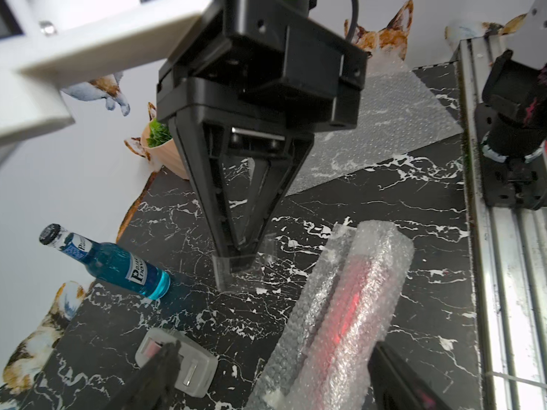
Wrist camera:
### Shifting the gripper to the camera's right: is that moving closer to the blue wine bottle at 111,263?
no

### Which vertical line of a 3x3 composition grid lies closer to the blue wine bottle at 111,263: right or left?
left

